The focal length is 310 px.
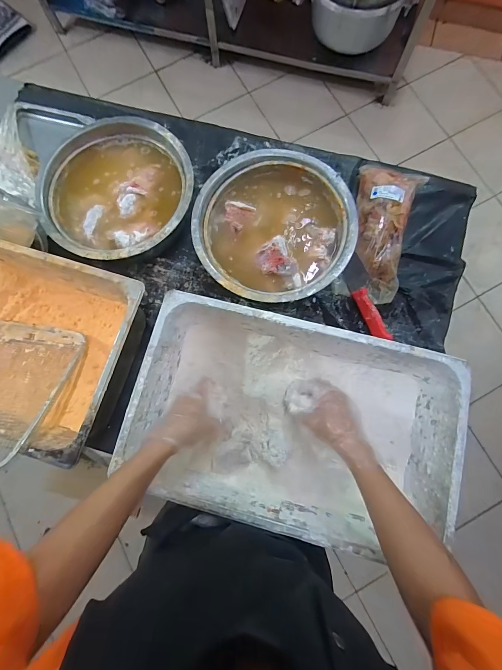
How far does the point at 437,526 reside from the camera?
471mm

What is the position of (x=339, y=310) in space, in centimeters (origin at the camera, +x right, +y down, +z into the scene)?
(19.4, -5.3, 67.4)

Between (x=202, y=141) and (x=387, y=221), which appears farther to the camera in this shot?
(x=202, y=141)

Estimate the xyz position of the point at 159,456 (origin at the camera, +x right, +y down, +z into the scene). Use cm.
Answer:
(-12.3, 16.4, 41.4)

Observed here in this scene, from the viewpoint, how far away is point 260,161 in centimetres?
63.1

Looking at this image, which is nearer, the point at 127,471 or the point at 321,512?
the point at 127,471

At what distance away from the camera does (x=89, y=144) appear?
657mm

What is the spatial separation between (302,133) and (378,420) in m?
1.739

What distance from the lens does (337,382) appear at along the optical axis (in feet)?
2.168

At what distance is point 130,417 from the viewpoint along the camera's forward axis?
500 mm

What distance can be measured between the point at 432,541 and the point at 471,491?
4.846 feet

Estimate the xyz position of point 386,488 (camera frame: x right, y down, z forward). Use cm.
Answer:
(18.7, 21.2, 42.5)

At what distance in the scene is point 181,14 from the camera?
1.694 meters

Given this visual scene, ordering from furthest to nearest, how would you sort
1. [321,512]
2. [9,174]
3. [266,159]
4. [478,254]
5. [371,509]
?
[478,254]
[9,174]
[266,159]
[321,512]
[371,509]

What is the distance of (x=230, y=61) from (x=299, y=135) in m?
0.564

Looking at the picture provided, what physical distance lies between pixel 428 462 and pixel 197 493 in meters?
0.393

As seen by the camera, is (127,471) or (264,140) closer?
(127,471)

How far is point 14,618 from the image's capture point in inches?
10.30

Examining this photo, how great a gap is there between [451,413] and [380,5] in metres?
1.814

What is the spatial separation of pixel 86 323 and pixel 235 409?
0.373m

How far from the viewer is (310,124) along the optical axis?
1744 millimetres

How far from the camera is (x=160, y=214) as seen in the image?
25.37 inches

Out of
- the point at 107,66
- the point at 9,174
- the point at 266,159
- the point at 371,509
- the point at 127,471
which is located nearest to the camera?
the point at 127,471
